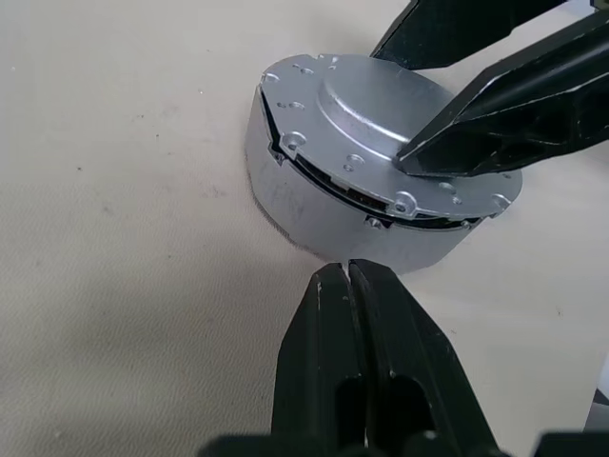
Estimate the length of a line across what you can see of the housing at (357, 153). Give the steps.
True size ≈ 9.6 cm
Opposite edges: (276, 63), (447, 253)
Size in pixels = √((447 - 276)² + (253 - 63)²) = 256 px
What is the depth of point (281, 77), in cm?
14.1
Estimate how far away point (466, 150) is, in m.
0.10
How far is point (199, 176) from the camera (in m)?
0.14
